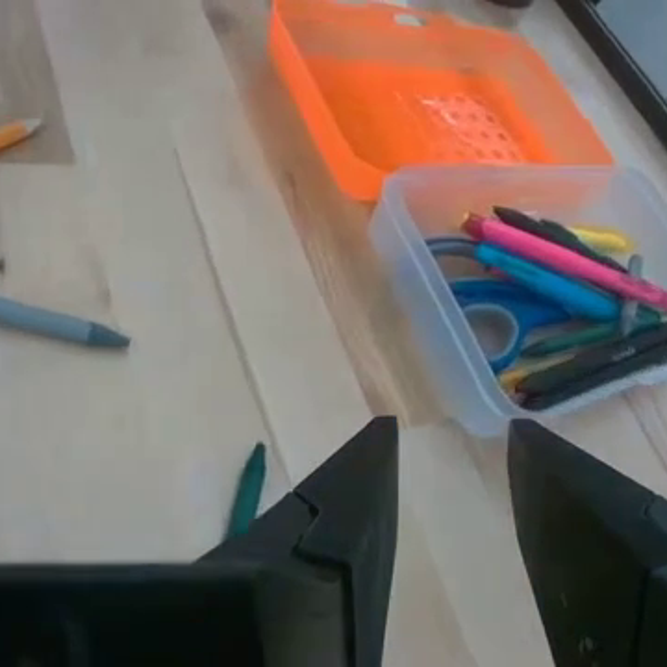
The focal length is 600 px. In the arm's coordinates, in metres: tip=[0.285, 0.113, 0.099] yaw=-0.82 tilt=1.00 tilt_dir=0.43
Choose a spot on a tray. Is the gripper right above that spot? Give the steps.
Tray: at (415, 232)
Spot straight below the gripper: (264, 567)
Error right in the picture ≈ 0.039 m
Error up in the picture ≈ 0.139 m
Picture right, in the arm's axes = (cos(yaw), sin(yaw)) = (cos(-0.82), sin(-0.82)) = (0.682, -0.731)
Picture up, in the arm's axes = (-sin(yaw), cos(yaw)) = (0.731, 0.682)
Move = error right × picture right + error up × picture up = 0.039 × (0.682, -0.731) + 0.139 × (0.731, 0.682) = (0.128, 0.066) m
Target = tip + move = (0.285, 0.113) + (0.128, 0.066) = (0.413, 0.179) m
Distance to move = √(0.128² + 0.066²) = 0.144 m
Lined up (within 0.02 m)? 0.144 ≥ 0.02, so no
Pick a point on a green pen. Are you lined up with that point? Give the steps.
Green pen: at (247, 491)
Spot straight below the gripper: (264, 567)
Error right in the picture ≈ -0.010 m
Error up in the picture ≈ 0.024 m
Picture right, in the arm's axes = (cos(yaw), sin(yaw)) = (cos(-0.82), sin(-0.82)) = (0.682, -0.731)
Picture up, in the arm's axes = (-sin(yaw), cos(yaw)) = (0.731, 0.682)
Move = error right × picture right + error up × picture up = -0.010 × (0.682, -0.731) + 0.024 × (0.731, 0.682) = (0.011, 0.024) m
Target = tip + move = (0.285, 0.113) + (0.011, 0.024) = (0.296, 0.137) m
Distance to move = √(0.011² + 0.024²) = 0.026 m
Lined up (within 0.02 m)? 0.026 ≥ 0.02, so no
